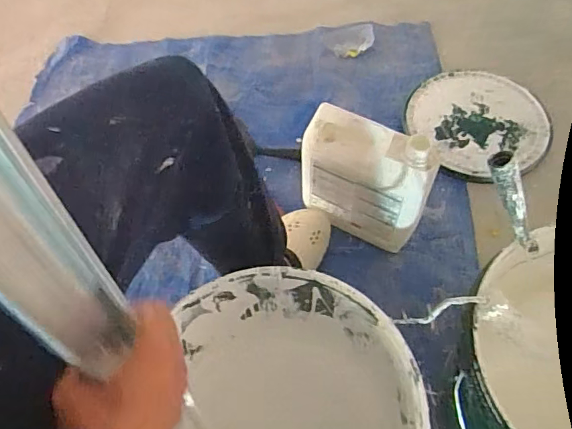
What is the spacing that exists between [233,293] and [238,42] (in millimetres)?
828

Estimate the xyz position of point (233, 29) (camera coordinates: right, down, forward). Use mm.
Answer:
(-140, -488, 1297)

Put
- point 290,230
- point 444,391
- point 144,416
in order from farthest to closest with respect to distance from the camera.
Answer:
point 290,230 > point 444,391 > point 144,416

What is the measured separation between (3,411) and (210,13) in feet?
3.88

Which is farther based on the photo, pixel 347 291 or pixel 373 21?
pixel 373 21

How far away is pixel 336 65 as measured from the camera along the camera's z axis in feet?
3.83

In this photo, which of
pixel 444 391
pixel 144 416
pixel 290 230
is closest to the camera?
pixel 144 416

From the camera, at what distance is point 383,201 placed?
781 millimetres

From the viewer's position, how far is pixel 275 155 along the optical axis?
3.321ft

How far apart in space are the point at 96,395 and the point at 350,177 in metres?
0.55

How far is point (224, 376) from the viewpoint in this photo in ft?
2.13

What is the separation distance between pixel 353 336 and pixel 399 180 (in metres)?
0.25

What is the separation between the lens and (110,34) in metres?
1.30

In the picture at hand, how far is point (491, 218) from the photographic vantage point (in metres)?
0.97

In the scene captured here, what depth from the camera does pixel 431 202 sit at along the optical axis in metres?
0.96

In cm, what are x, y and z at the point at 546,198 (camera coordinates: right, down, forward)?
(50.2, -3.2, 94.6)

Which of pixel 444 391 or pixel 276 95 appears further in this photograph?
pixel 276 95

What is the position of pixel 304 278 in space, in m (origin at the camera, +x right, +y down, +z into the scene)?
(0.021, 0.073, 0.558)

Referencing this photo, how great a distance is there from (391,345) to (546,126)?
2.489 feet

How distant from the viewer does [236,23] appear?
129.6 cm

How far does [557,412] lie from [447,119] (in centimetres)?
62.6

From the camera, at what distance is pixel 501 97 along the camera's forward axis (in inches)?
42.72

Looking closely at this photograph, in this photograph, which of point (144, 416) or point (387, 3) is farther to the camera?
point (387, 3)
